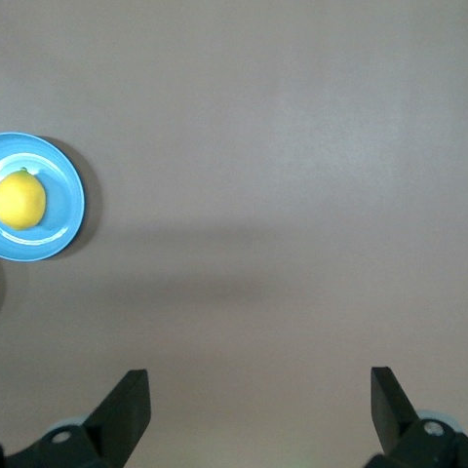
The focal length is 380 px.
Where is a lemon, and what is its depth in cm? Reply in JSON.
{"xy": [19, 200], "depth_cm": 53.5}
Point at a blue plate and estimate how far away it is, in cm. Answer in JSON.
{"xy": [60, 229], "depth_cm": 59.3}
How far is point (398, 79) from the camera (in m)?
0.578
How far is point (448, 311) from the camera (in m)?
0.633
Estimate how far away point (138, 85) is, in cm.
57.4
